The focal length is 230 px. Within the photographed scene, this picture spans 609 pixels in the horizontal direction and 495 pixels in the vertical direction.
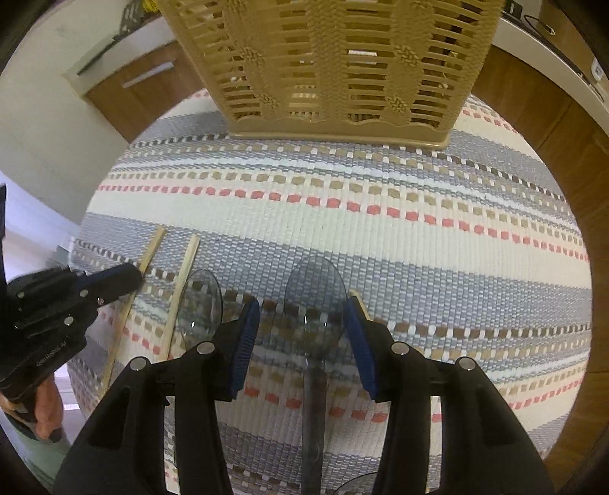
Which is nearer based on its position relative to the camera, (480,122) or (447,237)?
(447,237)

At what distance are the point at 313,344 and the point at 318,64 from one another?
15.7 centimetres

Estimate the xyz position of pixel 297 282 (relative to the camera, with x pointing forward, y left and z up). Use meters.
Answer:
(0.136, 0.003, -0.020)

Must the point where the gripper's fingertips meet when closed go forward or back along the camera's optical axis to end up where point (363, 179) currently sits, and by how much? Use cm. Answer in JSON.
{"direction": "forward", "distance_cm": 2.0}

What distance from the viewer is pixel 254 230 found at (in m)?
0.15

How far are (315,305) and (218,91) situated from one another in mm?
157

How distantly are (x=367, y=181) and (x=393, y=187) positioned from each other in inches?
0.71

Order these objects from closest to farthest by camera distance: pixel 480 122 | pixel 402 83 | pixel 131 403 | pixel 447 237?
1. pixel 131 403
2. pixel 402 83
3. pixel 447 237
4. pixel 480 122

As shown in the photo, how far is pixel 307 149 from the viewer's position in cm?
16.2

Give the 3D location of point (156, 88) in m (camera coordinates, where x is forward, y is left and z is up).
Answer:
(0.303, 0.282, 0.306)

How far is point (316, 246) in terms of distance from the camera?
0.14m

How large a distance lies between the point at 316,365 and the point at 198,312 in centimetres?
8.2

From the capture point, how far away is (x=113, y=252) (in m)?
0.17

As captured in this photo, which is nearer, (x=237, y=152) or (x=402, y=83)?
(x=402, y=83)

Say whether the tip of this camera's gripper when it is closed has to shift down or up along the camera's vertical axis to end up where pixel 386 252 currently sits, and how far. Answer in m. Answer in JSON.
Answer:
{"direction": "up", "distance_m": 0.034}

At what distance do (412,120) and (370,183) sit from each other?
57 millimetres

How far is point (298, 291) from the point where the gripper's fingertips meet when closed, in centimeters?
1.3

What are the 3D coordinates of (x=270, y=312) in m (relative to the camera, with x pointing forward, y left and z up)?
(0.133, 0.020, -0.038)

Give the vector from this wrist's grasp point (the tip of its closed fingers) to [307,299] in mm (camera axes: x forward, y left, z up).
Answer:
(3, -1, 7)

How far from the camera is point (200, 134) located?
18.6cm

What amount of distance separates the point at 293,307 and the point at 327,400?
59 millimetres

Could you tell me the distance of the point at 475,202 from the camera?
0.13 m

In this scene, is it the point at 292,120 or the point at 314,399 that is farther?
the point at 292,120

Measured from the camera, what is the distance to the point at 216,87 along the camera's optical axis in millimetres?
125

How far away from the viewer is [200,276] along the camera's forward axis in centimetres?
14.5

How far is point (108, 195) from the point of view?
189 millimetres

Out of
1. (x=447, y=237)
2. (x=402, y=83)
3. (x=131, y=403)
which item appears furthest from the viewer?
(x=447, y=237)
